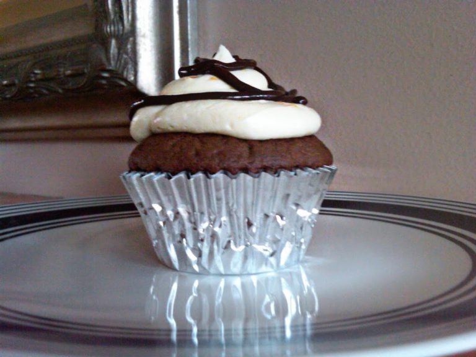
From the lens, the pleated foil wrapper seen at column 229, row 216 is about 0.242 metres away.
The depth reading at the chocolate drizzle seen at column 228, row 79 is 0.249 metres.
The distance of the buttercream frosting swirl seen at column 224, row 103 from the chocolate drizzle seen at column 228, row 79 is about 0.014 metres.
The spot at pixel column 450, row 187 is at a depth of 0.322 metres.
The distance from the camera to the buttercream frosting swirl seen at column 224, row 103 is 0.238 metres.
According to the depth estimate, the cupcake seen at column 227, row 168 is 0.236 metres from the camera.
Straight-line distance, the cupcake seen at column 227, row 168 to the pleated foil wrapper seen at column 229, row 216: 0.016 metres.
